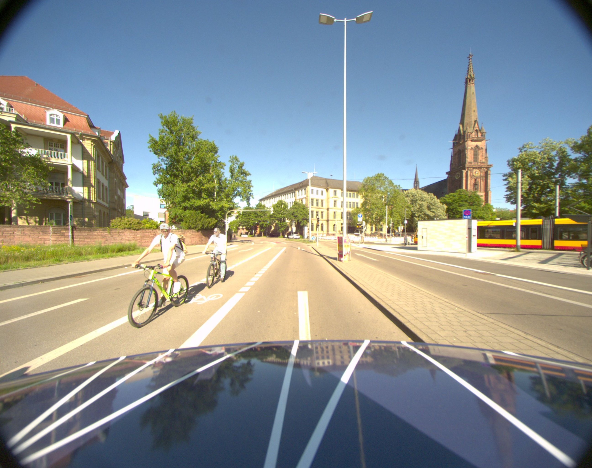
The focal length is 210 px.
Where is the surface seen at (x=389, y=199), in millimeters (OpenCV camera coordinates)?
(27146, -10783, 61025)

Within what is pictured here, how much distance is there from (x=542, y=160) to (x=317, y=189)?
54892mm

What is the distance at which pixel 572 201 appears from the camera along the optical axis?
3466 centimetres

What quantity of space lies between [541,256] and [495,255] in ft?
9.27

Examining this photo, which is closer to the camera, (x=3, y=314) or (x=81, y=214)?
(x=3, y=314)

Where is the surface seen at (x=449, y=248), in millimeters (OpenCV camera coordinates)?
(12914, 1052, 17678)

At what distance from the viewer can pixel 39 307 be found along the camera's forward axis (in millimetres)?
5293

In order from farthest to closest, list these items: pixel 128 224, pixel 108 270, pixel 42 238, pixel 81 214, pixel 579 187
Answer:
pixel 579 187 → pixel 81 214 → pixel 128 224 → pixel 42 238 → pixel 108 270

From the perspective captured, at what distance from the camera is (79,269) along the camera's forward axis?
10257 mm

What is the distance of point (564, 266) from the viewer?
36.0 feet

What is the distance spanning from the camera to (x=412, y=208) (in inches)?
2478

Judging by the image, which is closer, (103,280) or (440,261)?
(103,280)

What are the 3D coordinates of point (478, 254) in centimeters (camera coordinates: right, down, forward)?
(1506, 150, 1724)

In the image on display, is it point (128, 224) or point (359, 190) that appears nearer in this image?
point (128, 224)

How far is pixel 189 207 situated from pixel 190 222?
748 centimetres

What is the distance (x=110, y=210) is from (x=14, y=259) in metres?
35.6

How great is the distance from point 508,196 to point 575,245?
32.2 meters

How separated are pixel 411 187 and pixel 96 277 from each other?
77.0m

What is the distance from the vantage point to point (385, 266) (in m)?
10.6

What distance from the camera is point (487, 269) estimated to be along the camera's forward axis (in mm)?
10141

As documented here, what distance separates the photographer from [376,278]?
7.08 m

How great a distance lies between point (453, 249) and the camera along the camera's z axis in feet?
57.1

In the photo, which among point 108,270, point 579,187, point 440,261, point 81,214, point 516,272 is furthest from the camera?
point 579,187
